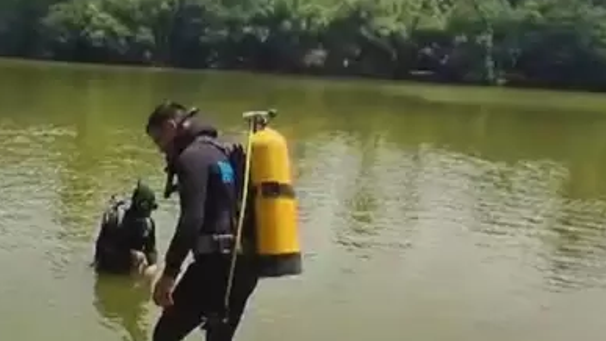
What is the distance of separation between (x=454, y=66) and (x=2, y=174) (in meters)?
44.6

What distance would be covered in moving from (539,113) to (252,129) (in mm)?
34035

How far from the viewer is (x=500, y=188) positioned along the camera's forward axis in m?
19.5

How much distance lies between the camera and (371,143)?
25629 mm

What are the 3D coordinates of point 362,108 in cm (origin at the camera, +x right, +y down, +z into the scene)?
(200, -212, 3664)

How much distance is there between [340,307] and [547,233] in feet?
19.1

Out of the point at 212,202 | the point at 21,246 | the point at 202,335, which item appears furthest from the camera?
the point at 21,246

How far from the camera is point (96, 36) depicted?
201ft

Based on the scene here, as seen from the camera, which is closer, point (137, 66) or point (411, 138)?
point (411, 138)

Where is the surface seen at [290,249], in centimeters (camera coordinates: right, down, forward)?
(-7, 41, 554)

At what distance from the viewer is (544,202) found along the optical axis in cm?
1813

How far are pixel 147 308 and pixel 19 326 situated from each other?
1.26 metres

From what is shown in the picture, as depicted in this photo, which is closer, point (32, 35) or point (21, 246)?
point (21, 246)

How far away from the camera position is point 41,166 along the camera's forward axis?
17.9 meters

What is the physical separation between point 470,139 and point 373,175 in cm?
848

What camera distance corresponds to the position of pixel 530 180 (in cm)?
2069

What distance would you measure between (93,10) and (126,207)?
52648 millimetres

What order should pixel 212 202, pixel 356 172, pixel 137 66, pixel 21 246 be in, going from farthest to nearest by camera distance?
pixel 137 66
pixel 356 172
pixel 21 246
pixel 212 202

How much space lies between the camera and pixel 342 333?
9498mm

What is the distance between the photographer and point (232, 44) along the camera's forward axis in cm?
6171

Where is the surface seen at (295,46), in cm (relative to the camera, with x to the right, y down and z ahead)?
(-46, -722, 6151)

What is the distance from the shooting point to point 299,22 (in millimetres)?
61552

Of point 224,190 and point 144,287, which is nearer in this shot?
point 224,190
